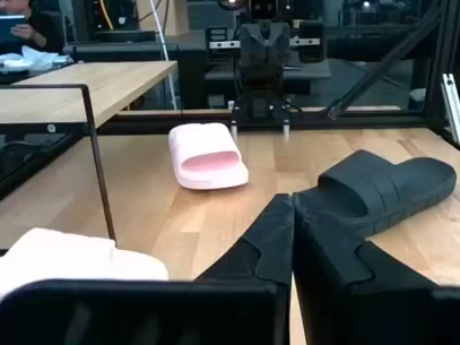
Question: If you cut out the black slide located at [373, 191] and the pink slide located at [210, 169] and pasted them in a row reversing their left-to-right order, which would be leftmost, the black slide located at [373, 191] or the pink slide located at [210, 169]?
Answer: the black slide

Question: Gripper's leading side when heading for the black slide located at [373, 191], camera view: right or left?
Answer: right

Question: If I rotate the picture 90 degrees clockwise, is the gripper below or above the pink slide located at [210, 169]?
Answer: below

